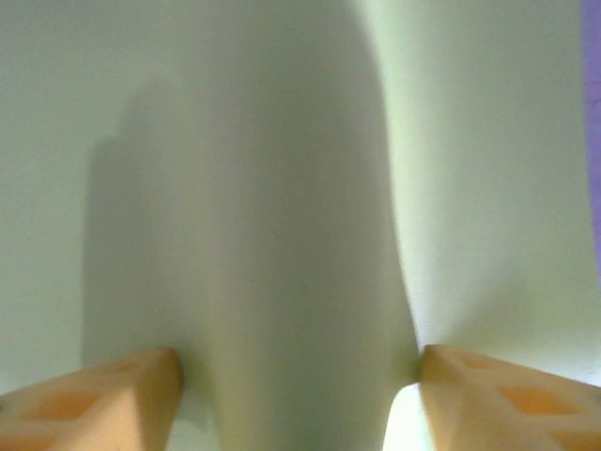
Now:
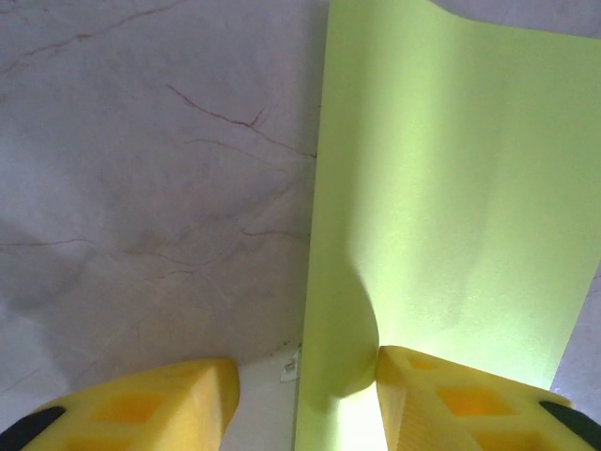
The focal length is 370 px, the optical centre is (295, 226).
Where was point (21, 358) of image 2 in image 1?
out of view
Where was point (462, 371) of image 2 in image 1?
on the gripper
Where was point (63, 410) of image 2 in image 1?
on the gripper
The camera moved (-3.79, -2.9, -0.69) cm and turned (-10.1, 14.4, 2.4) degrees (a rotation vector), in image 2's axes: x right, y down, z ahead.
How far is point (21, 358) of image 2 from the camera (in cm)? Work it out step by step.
Match in image 1: out of view, so can't triangulate
Estimated depth ≈ 7.5 cm
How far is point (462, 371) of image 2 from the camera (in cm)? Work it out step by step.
Match in image 1: it moves with the camera, so can't triangulate
Estimated depth ≈ 7.4 cm
